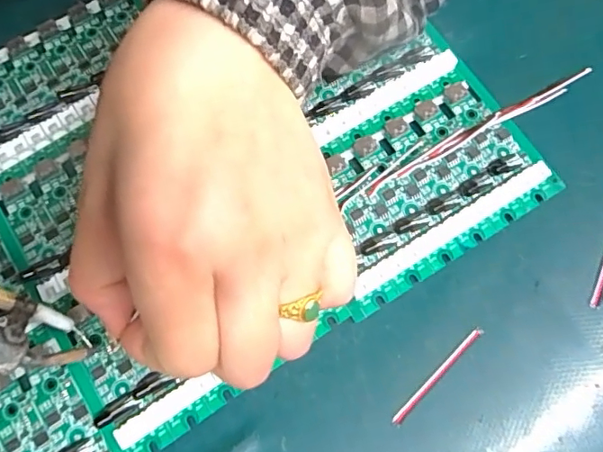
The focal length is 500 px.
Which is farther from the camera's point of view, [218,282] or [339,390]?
[339,390]

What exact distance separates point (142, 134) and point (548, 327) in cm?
16.6

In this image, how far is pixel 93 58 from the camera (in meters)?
0.230

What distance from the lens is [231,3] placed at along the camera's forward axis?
0.503ft

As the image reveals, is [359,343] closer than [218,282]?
No

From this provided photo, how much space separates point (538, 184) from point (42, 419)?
0.706 ft

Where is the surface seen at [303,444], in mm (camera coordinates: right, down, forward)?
(1, 81, 189)

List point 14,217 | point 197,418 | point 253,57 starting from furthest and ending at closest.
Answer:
point 14,217, point 197,418, point 253,57

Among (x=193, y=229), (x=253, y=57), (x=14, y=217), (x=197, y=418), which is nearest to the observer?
(x=193, y=229)

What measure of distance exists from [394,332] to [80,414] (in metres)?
0.123

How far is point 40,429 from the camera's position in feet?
0.613

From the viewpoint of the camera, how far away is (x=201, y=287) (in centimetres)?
14.0

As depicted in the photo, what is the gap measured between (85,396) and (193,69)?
12.8cm

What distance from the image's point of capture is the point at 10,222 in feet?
0.685

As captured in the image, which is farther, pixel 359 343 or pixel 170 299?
pixel 359 343

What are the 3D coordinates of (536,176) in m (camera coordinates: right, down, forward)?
(0.098, -0.021, 0.210)

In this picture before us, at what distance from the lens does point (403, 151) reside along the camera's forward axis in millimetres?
218

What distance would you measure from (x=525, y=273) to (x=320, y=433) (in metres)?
0.104

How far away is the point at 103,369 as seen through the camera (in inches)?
7.60

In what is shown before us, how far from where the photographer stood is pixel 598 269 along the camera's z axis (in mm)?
206

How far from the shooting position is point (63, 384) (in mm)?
191

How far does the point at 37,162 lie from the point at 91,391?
10.0cm

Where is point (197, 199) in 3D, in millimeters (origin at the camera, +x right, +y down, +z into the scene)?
(-28, -7, 136)
